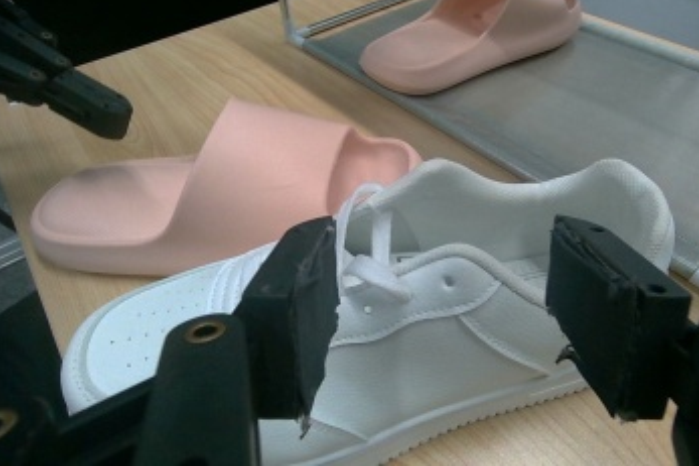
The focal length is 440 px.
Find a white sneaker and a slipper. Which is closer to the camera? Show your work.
White sneaker: at (446, 343), depth ≈ 16.2 cm
Slipper: at (156, 216), depth ≈ 27.3 cm
Compare the depths: 16.2 < 27.3
Answer: white sneaker
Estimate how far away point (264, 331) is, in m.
0.071
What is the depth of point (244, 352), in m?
0.062
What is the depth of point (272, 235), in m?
0.251
